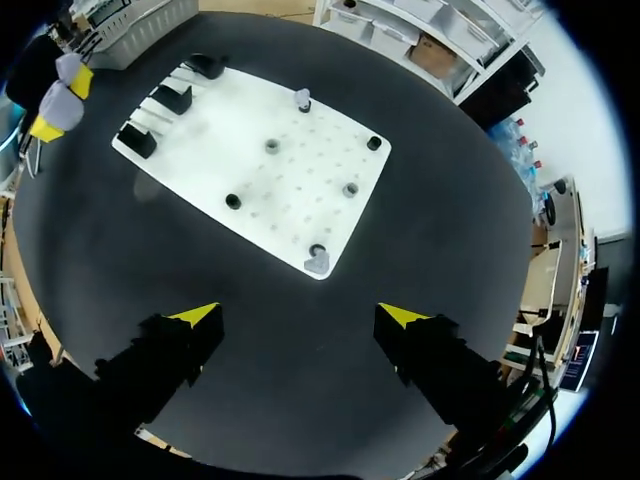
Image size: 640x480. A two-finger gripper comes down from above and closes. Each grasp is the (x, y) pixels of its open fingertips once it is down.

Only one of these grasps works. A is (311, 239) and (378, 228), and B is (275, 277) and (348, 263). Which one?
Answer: B

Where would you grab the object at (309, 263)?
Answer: [[283, 255], [339, 269]]

